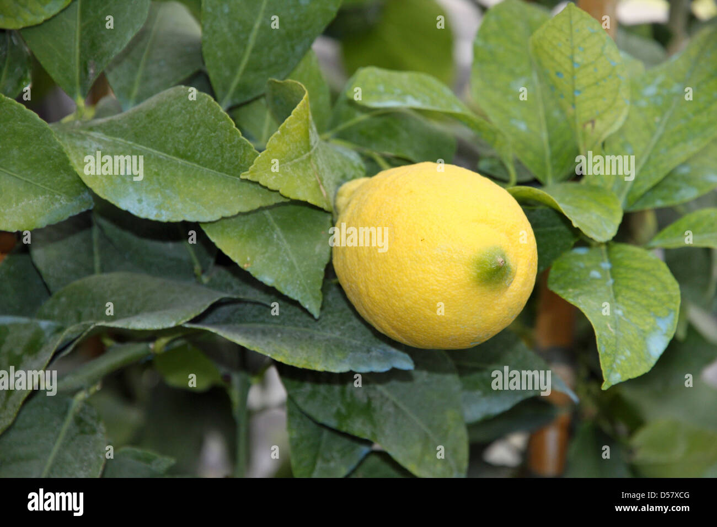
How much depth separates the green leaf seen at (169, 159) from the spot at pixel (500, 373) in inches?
About 2.7 inches.

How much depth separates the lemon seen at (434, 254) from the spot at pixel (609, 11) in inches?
About 6.5 inches.

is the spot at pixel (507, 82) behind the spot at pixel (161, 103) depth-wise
Yes.

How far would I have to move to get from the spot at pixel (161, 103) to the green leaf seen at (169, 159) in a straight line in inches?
About 0.8 inches.

